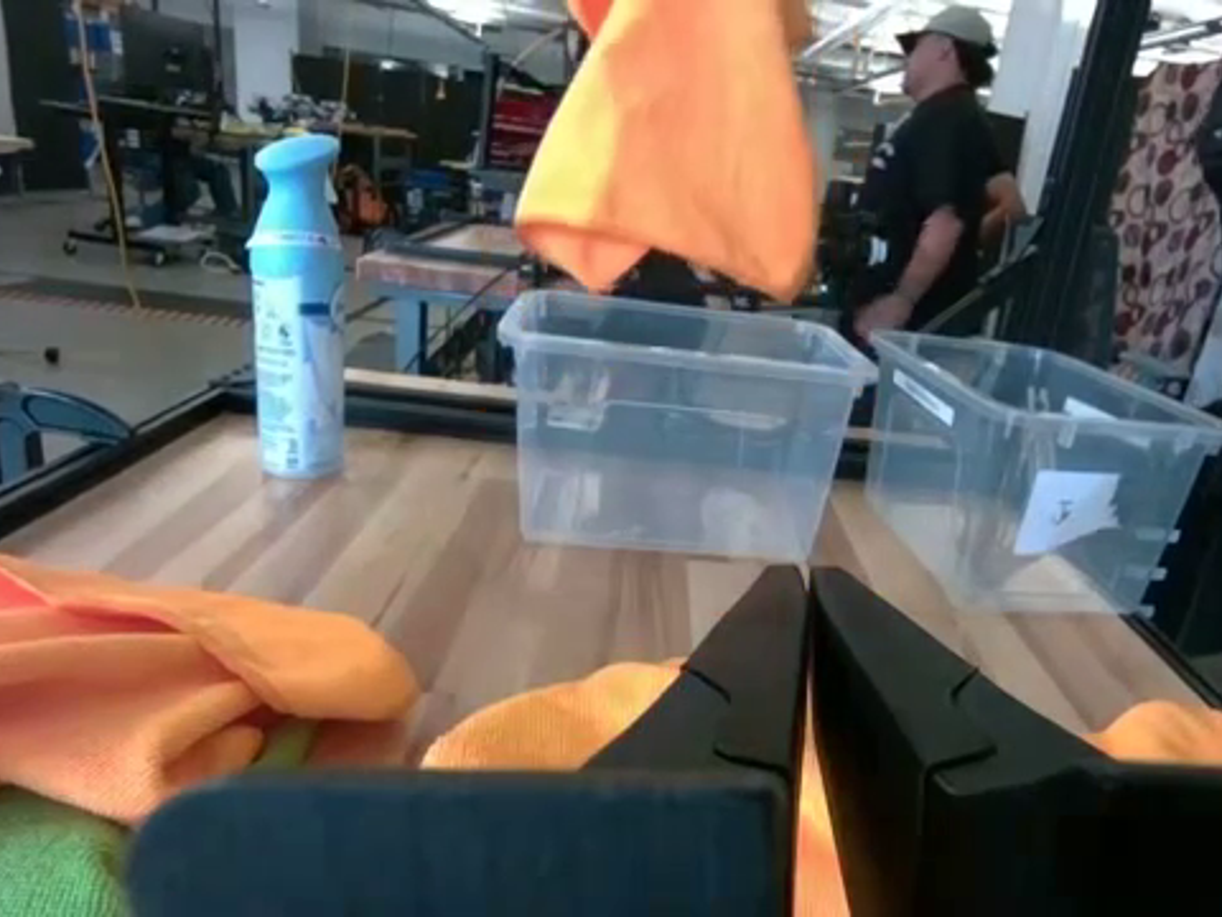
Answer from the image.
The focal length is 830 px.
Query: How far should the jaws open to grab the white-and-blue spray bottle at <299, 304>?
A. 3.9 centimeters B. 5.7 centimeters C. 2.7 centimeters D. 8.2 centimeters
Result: B.
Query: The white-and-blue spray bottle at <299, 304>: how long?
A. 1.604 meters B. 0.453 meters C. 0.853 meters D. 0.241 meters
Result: D.
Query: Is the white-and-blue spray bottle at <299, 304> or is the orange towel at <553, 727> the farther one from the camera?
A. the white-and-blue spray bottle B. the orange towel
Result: A.
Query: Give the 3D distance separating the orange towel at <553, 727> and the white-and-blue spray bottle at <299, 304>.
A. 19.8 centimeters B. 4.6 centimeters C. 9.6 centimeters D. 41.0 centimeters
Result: D.
